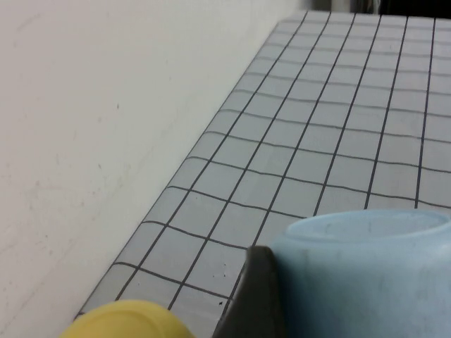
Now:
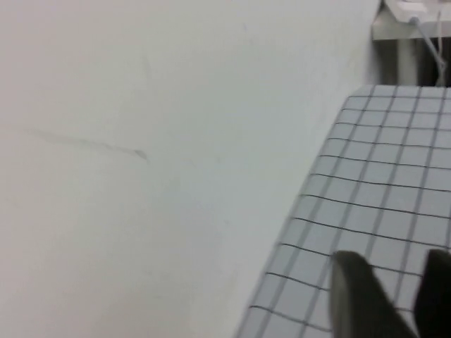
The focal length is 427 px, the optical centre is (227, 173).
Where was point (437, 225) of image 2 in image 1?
[367, 139]
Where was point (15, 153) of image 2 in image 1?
out of view
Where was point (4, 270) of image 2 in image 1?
out of view
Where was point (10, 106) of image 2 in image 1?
out of view
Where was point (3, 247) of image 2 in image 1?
out of view
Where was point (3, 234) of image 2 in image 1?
out of view
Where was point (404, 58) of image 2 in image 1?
out of view
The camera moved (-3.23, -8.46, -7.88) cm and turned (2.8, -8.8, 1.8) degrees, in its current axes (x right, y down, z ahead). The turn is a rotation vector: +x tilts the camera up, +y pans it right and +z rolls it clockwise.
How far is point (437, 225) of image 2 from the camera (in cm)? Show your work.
In image 1: (367, 139)
Lens distortion: small
Without the rotation = (367, 139) rotated by (-2.8, 8.8, -1.8) degrees = (443, 153)
Parallax in y = 153 − 225 = -72 px
Pixels from centre = 153 − 173 = -20 px
Depth = (focal length × move down − pixels from centre × move ahead) / parallax = (427 × (-8.46) − (-20) × (-7.88)) / (-72) = (-3612.42 − 157.6) / (-72) = -3770.02 / (-72) = 52.4 cm
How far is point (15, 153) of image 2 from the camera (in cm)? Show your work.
In image 1: out of view, so can't triangulate
Estimated depth ≈ 19.8 cm
